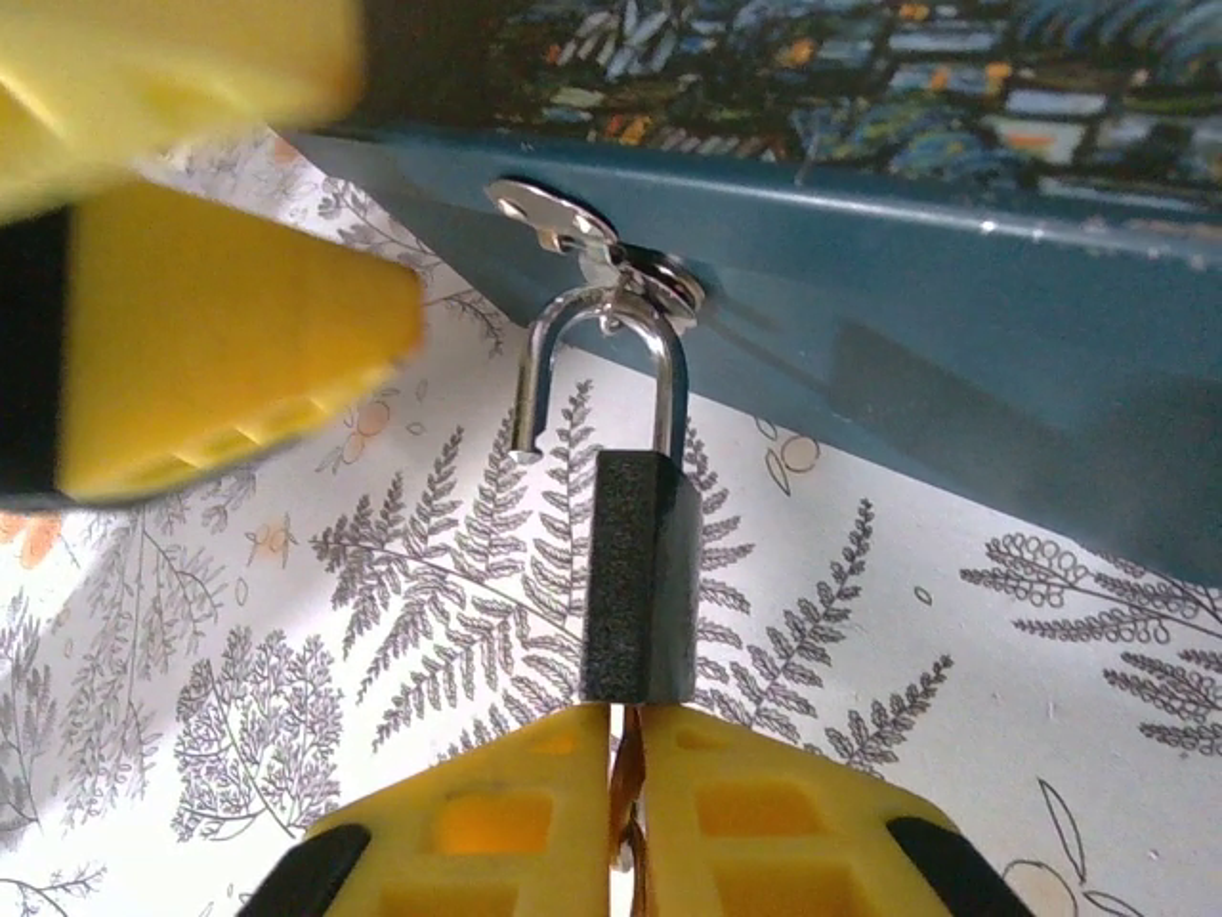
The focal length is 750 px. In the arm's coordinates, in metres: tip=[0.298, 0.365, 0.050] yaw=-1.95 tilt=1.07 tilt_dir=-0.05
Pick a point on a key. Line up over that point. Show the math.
Key: at (625, 791)
Spot straight below the gripper: (735, 776)
Error right in the image ≈ 0.003 m
Error up in the image ≈ -0.007 m
Image right, in the arm's axes = (cos(yaw), sin(yaw)) = (cos(-1.95), sin(-1.95)) = (-0.370, -0.929)
Image up, in the arm's axes = (-sin(yaw), cos(yaw)) = (0.929, -0.370)
Move = error right × image right + error up × image up = 0.003 × (-0.370, -0.929) + (-0.007) × (0.929, -0.370) = (-0.008, 0.000) m
Goal = tip + move = (0.298, 0.365) + (-0.008, 0.000) = (0.290, 0.365) m
Length of the move = √((-0.008)² + 0.000²) = 0.008 m
Lined up before moving (within 0.02 m)? 0.008 < 0.02, so yes
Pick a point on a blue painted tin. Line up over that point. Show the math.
Blue painted tin: at (917, 365)
Spot straight below the gripper: (735, 776)
Error right in the image ≈ 0.044 m
Error up in the image ≈ 0.035 m
Image right, in the arm's axes = (cos(yaw), sin(yaw)) = (cos(-1.95), sin(-1.95)) = (-0.370, -0.929)
Image up, in the arm's axes = (-sin(yaw), cos(yaw)) = (0.929, -0.370)
Move = error right × image right + error up × image up = 0.044 × (-0.370, -0.929) + 0.035 × (0.929, -0.370) = (0.016, -0.054) m
Goal = tip + move = (0.298, 0.365) + (0.016, -0.054) = (0.314, 0.311) m
Length of the move = √(0.016² + (-0.054)²) = 0.056 m
Lined up before moving (within 0.02 m)? 0.056 ≥ 0.02, so no
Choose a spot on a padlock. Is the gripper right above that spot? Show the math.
Padlock: at (640, 575)
Spot straight below the gripper: (735, 776)
Error right in the image ≈ 0.011 m, ignoring height (the point only appears left of the landing spot because of the viewpoint)
Error up in the image ≈ 0.014 m
Image right, in the arm's axes = (cos(yaw), sin(yaw)) = (cos(-1.95), sin(-1.95)) = (-0.370, -0.929)
Image up, in the arm's axes = (-sin(yaw), cos(yaw)) = (0.929, -0.370)
Move = error right × image right + error up × image up = 0.011 × (-0.370, -0.929) + 0.014 × (0.929, -0.370) = (0.009, -0.015) m
Goal = tip + move = (0.298, 0.365) + (0.009, -0.015) = (0.307, 0.350) m
Length of the move = √(0.009² + (-0.015)²) = 0.017 m
Lined up (within 0.02 m)? 0.017 < 0.02, so yes
